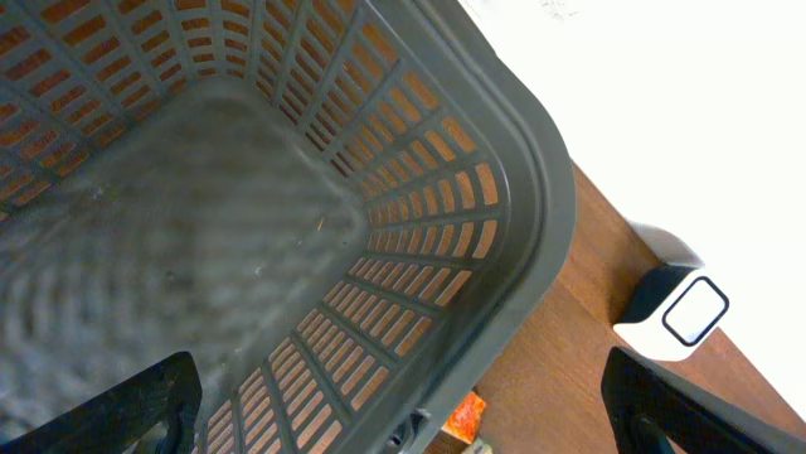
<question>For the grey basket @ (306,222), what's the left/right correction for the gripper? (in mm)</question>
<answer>101 millimetres left</answer>
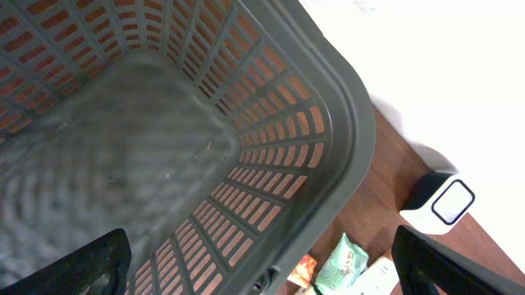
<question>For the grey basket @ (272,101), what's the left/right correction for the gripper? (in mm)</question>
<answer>10 millimetres right</answer>
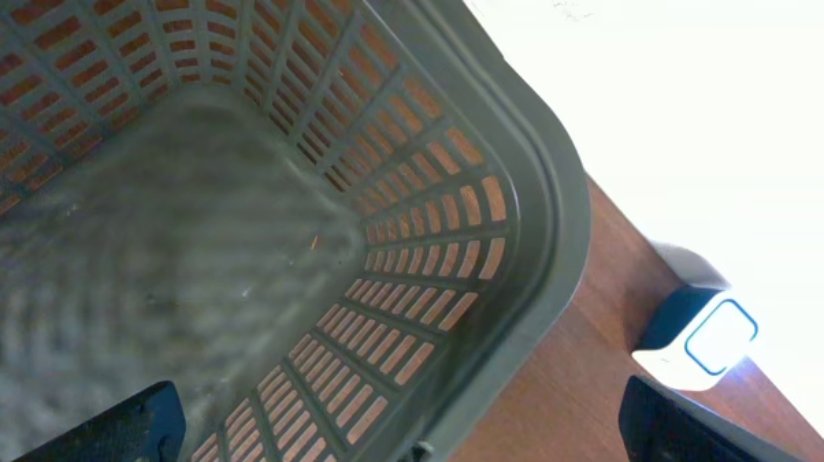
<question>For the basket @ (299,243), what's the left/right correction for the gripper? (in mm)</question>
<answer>101 millimetres left</answer>
